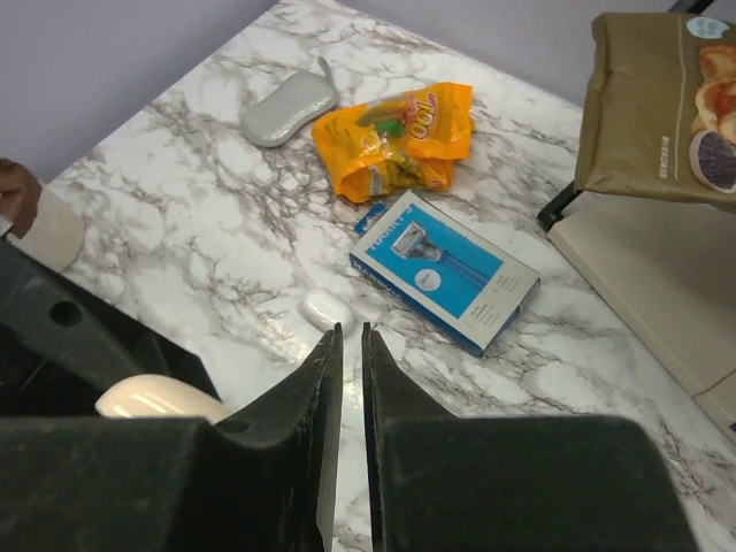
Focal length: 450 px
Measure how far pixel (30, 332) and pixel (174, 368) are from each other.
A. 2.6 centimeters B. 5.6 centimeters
B
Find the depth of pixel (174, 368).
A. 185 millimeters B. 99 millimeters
A
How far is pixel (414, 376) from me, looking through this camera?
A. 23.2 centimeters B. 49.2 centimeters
B
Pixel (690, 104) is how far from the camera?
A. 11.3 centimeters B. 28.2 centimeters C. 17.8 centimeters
B
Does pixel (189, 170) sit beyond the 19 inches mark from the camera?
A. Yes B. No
A
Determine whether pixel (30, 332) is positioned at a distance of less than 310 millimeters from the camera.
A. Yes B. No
A
